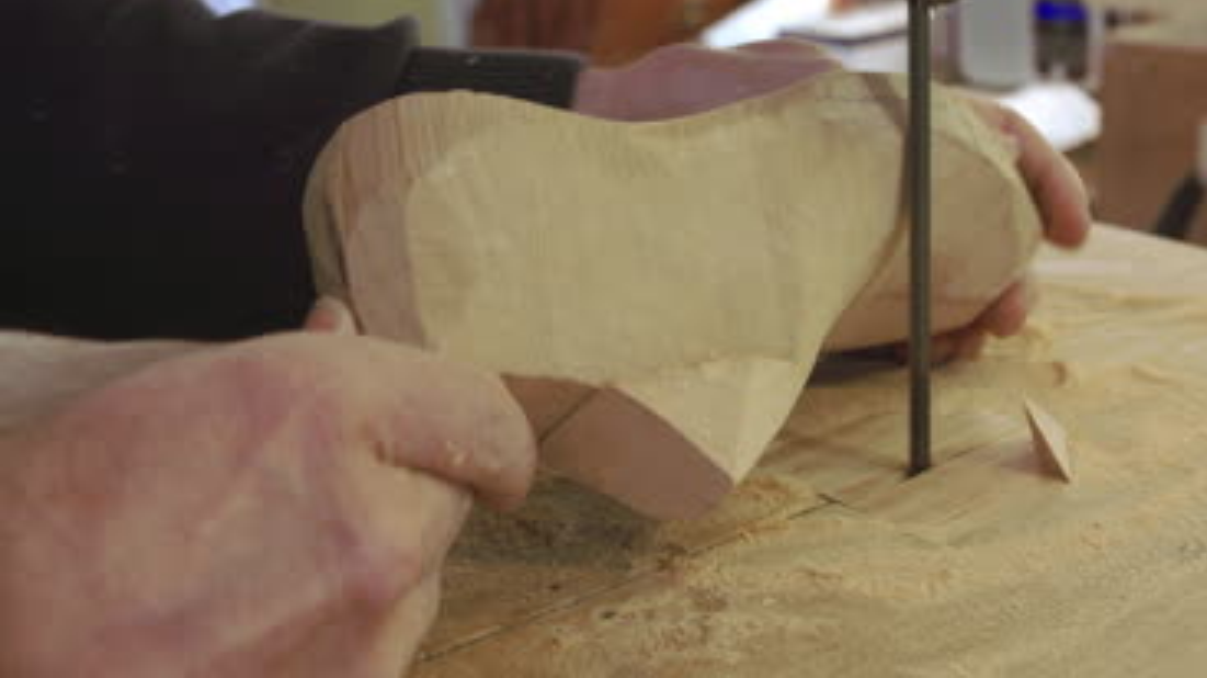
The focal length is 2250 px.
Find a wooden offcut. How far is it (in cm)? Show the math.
Pixel: (662, 258)
Opposite edges: (320, 271), (1037, 238)
Span in pixels = √((1037 - 320)² + (271 - 238)²) = 718 px
True span ≈ 22.0 cm
Depth = focal length · true span / span in pixels = 2250 · 22.0 / 718 = 68.9 cm
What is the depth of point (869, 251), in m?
0.757
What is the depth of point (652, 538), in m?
0.709
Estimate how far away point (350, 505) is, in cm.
58.5
